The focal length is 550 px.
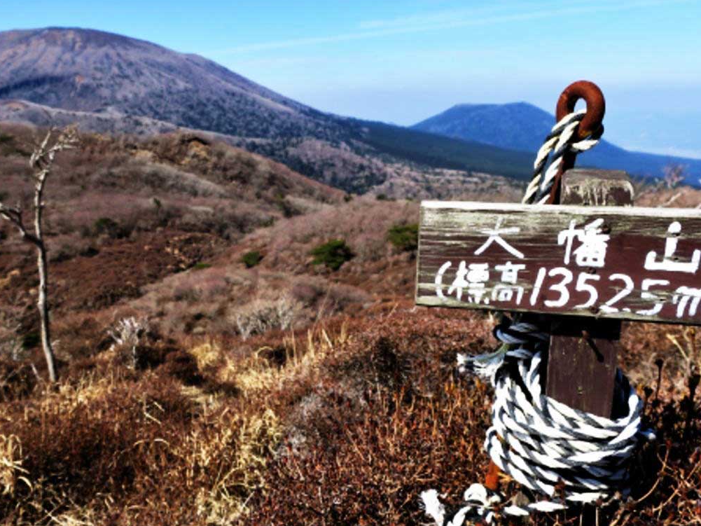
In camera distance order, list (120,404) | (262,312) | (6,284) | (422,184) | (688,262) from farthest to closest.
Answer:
(422,184) → (6,284) → (262,312) → (120,404) → (688,262)

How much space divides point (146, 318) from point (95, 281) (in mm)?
10727

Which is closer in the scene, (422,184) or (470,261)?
(470,261)

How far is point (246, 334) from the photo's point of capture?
29.5ft

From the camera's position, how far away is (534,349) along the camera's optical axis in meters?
1.73

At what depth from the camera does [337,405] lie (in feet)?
9.63

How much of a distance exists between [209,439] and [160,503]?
60 cm

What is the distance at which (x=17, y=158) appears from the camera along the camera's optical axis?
3242 cm

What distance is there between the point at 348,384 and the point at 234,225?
81.6ft

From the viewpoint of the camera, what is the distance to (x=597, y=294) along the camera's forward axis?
1.54 meters

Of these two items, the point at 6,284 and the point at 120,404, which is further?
the point at 6,284

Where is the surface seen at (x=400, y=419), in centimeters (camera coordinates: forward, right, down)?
(231, 20, 64)

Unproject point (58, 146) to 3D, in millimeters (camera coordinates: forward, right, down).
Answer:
(5781, -3175, -1270)

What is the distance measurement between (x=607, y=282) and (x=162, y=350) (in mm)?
6534

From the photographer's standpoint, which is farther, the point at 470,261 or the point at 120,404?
the point at 120,404

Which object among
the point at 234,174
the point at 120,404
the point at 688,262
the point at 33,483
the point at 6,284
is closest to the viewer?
the point at 688,262

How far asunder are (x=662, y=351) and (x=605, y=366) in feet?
12.1

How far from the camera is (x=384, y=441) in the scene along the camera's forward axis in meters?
2.16

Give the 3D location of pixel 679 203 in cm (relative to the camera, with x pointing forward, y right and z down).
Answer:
(1494, 855, -157)

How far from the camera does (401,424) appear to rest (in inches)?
87.7

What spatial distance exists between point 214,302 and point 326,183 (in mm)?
51856

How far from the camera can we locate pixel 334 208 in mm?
24084

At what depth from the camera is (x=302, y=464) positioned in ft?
7.25
